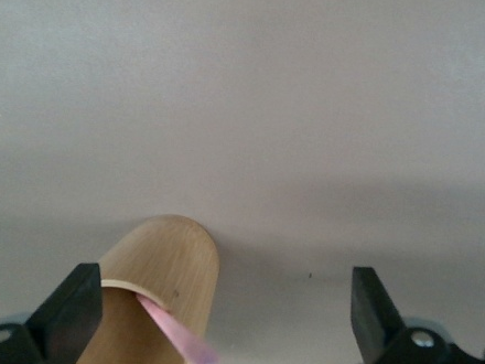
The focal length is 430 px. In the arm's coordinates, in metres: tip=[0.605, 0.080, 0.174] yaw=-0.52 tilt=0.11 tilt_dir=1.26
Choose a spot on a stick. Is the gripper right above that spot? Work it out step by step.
Stick: at (179, 340)
Where the gripper would land: (247, 193)
Error right in the picture: about -0.029 m
Error up in the picture: about -0.046 m
Picture right, in the arm's axes = (cos(yaw), sin(yaw)) = (cos(-0.52), sin(-0.52)) = (0.868, -0.497)
Picture up, in the arm's axes = (-sin(yaw), cos(yaw)) = (0.497, 0.868)
Move = error right * picture right + error up * picture up = -0.029 * (0.868, -0.497) + (-0.046) * (0.497, 0.868) = (-0.048, -0.026) m
Goal = tip + move = (0.605, 0.080) + (-0.048, -0.026) = (0.557, 0.054) m
Length of the move = sqrt((-0.048)^2 + (-0.026)^2) = 0.055 m
Lined up (within 0.02 m)? 0.055 >= 0.02, so no
